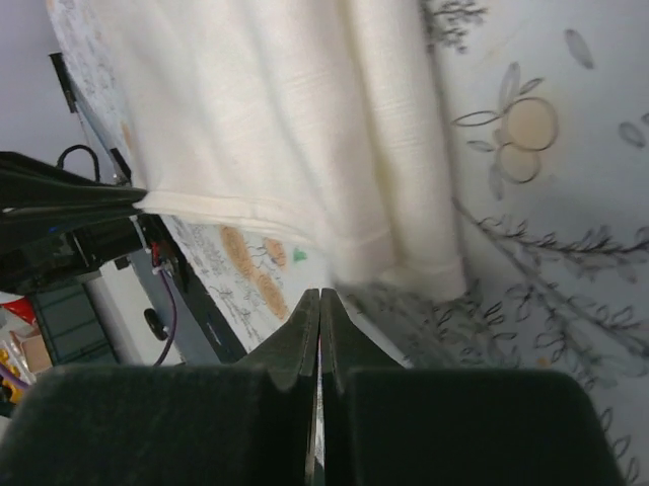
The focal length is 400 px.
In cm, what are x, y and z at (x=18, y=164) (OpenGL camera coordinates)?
(-16.8, 4.6, -21.6)

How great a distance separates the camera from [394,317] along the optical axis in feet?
0.433

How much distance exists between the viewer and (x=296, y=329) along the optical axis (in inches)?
3.97

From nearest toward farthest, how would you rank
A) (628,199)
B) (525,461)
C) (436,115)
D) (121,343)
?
(525,461) < (628,199) < (436,115) < (121,343)

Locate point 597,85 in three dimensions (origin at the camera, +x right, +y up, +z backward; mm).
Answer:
(43, 25, -62)

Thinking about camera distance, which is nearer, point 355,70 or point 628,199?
point 628,199

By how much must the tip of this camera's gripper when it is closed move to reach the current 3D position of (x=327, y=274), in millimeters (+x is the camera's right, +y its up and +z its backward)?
(2, 8, -9)

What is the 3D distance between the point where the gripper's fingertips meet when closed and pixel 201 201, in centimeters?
8.6

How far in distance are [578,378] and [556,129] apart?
0.174 feet

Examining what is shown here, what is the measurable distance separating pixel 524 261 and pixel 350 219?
0.040m

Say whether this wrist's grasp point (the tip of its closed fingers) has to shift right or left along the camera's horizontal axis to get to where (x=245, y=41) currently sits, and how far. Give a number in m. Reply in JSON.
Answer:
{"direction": "left", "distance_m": 0.025}

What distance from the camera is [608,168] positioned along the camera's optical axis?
6.5cm

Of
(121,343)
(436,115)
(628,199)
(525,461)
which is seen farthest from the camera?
(121,343)

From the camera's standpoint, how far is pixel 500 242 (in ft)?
0.287

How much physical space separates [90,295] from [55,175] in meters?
2.698

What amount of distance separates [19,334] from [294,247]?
281.7 cm

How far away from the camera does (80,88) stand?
506 mm

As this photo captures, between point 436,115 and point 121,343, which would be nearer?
point 436,115

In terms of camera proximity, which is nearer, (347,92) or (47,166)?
(347,92)

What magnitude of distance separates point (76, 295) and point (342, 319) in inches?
113.59

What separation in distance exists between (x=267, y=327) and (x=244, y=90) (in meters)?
0.153

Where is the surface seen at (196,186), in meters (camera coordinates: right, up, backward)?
(-0.064, 0.030, -0.198)

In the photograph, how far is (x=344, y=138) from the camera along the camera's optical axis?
0.299ft

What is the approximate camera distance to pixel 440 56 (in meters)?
0.081

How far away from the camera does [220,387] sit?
3.3 centimetres

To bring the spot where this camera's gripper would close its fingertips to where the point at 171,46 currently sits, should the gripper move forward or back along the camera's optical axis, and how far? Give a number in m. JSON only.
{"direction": "forward", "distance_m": 0.028}

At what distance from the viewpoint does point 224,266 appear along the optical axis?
276 mm
